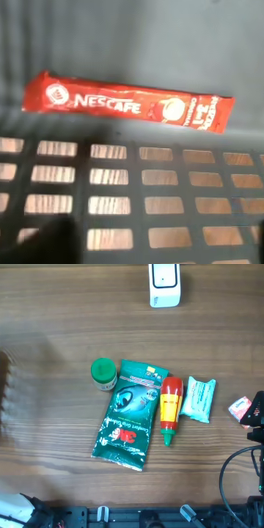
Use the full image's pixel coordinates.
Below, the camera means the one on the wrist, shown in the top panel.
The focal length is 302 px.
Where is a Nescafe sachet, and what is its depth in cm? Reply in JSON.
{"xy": [127, 107], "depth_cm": 22.6}
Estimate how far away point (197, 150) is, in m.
0.26
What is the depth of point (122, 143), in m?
0.24
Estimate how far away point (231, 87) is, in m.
0.23
